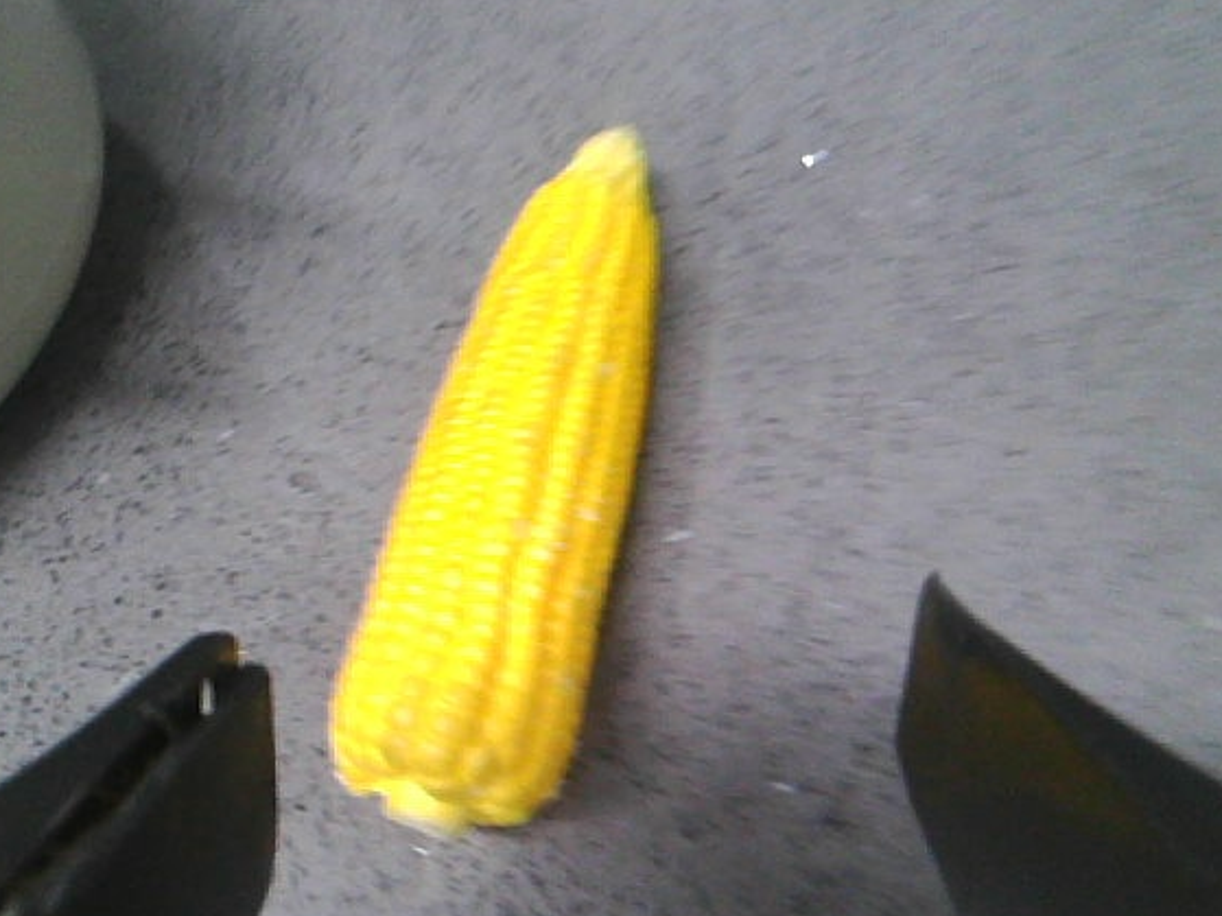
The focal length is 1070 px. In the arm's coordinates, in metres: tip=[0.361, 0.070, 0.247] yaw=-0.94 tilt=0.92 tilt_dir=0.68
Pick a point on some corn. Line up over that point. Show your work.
Corn: pixel (462, 685)
Going straight down, the gripper lands at: (631, 886)
Offset right in the picture ≈ -0.029 m
Offset up in the picture ≈ 0.027 m
Picture right, in the arm's axes = (cos(yaw), sin(yaw)) = (cos(-0.94), sin(-0.94)) = (0.590, -0.808)
Picture up, in the arm's axes = (-sin(yaw), cos(yaw)) = (0.808, 0.590)
Move = offset right × picture right + offset up × picture up = -0.029 × (0.590, -0.808) + 0.027 × (0.808, 0.590) = (0.005, 0.039) m
Target = tip + move = (0.361, 0.070) + (0.005, 0.039) = (0.366, 0.109) m
Distance to move = √(0.005² + 0.039²) = 0.039 m
Lined up to begin with (within 0.02 m)? 0.039 ≥ 0.02, so no
